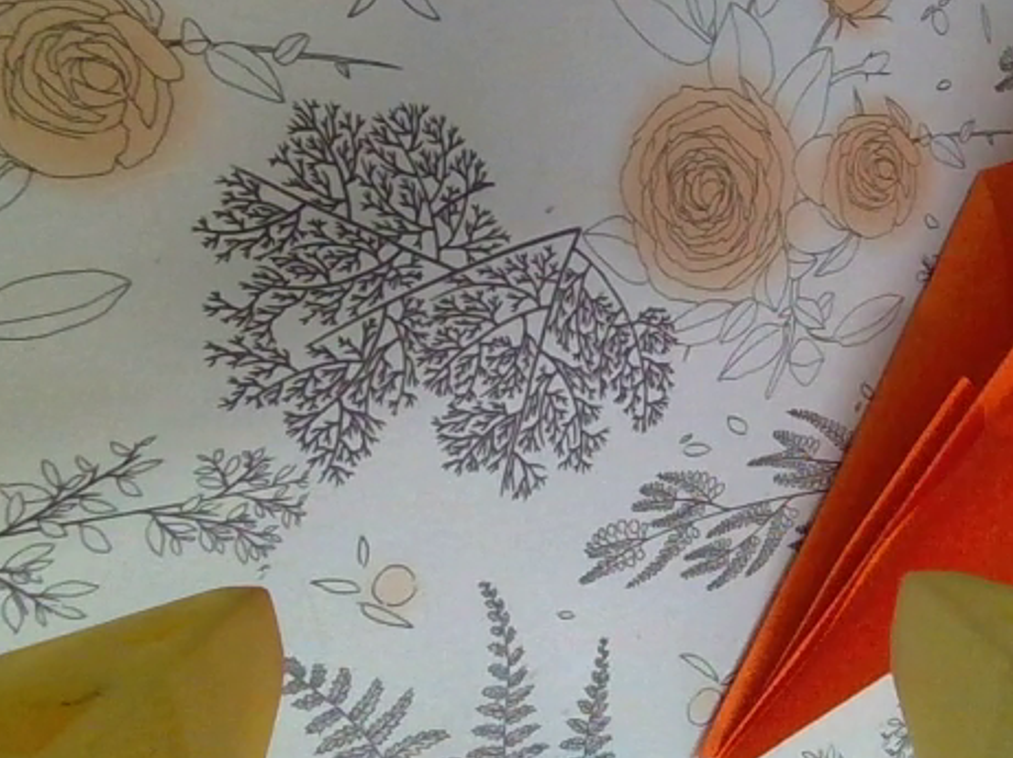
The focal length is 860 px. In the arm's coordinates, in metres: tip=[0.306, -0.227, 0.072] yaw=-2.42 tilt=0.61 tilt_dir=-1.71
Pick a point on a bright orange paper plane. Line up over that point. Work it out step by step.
Bright orange paper plane: at (1009, 440)
Going straight down, the gripper lands at: (427, 497)
Offset right in the picture ≈ 0.136 m
Offset up in the picture ≈ -0.005 m (measured parallel to the ground, though from here the point appears above the landing spot)
Picture right, in the arm's axes = (cos(yaw), sin(yaw)) = (cos(-2.42), sin(-2.42)) = (-0.751, -0.661)
Picture up, in the arm's axes = (-sin(yaw), cos(yaw)) = (0.661, -0.751)
Move = offset right * picture right + offset up * picture up = 0.136 * (-0.751, -0.661) + (-0.005) * (0.661, -0.751) = (-0.105, -0.086) m
New position = tip + move = (0.306, -0.227) + (-0.105, -0.086) = (0.201, -0.313) m
Length of the move = sqrt((-0.105)^2 + (-0.086)^2) = 0.136 m
Already lined up (within 0.02 m)? 0.136 >= 0.02, so no
